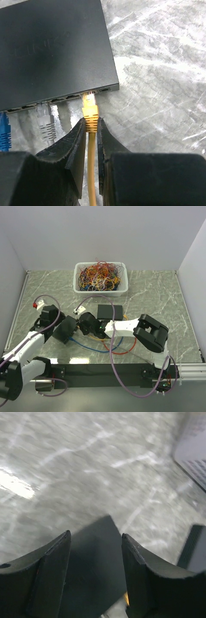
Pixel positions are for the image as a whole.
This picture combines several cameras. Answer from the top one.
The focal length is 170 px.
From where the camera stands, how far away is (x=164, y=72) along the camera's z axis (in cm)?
17.1

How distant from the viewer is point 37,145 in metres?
0.181

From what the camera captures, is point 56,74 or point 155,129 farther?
point 155,129

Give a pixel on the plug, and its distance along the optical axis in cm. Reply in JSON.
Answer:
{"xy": [90, 109], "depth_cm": 14.3}

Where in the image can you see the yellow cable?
[92,171]

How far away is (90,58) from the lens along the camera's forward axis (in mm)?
143

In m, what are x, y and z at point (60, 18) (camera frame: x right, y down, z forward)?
(-0.038, -0.076, 0.149)

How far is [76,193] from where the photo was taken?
8.8cm

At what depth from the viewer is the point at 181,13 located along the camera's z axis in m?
0.170

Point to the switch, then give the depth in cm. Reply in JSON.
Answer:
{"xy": [34, 51], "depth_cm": 14.8}

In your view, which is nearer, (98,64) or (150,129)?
(98,64)

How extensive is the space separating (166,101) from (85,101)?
8.3cm

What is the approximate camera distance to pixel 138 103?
0.173m

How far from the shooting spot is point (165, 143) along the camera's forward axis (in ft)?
0.562

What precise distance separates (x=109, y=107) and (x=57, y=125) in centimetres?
5.9

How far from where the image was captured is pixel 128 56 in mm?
174

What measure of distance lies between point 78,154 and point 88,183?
83 millimetres

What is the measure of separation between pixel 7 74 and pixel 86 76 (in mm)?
73

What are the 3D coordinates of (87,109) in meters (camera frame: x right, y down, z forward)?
(-0.013, 0.006, 0.143)
